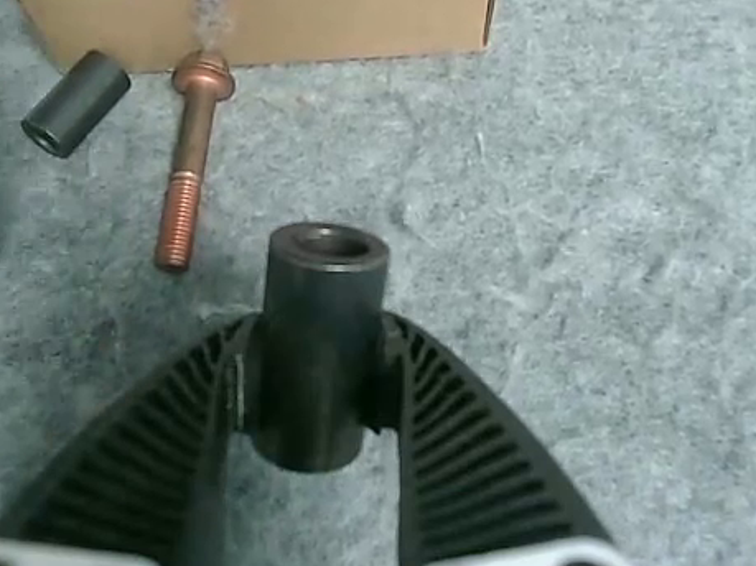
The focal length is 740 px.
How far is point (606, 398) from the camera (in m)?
0.19
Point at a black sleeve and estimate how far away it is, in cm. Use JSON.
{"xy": [325, 324], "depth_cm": 10.6}
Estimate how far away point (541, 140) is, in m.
0.24
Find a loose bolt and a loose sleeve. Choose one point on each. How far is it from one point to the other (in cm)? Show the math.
Loose bolt: at (191, 160), depth: about 23.0 cm
Loose sleeve: at (71, 104), depth: about 23.9 cm
Difference across the image: about 4.4 cm
Depth difference = 23.9 - 23.0 = 0.9 cm
Distance = sqrt(difference across the image^2 + depth difference^2) = sqrt(4.4^2 + 0.9^2) = 4.5 cm
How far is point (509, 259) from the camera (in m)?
0.21
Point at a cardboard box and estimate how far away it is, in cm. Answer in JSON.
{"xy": [256, 4], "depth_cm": 23.5}
